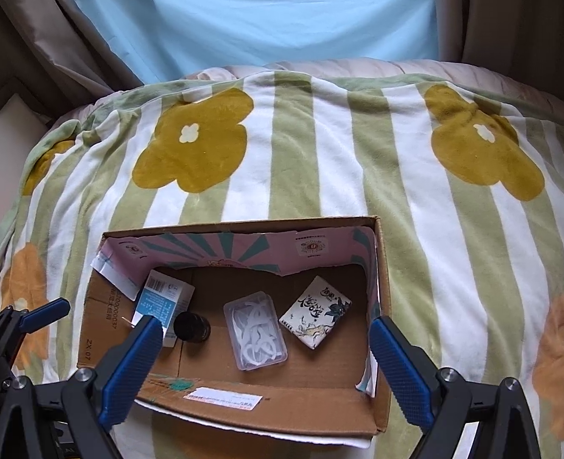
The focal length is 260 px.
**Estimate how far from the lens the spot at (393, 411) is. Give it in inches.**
7.2

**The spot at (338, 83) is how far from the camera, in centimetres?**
42.5

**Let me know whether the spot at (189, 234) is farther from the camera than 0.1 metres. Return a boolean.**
true

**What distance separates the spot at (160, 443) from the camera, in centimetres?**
20.3

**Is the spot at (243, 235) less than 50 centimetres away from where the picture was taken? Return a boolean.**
true

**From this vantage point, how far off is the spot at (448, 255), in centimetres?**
24.5

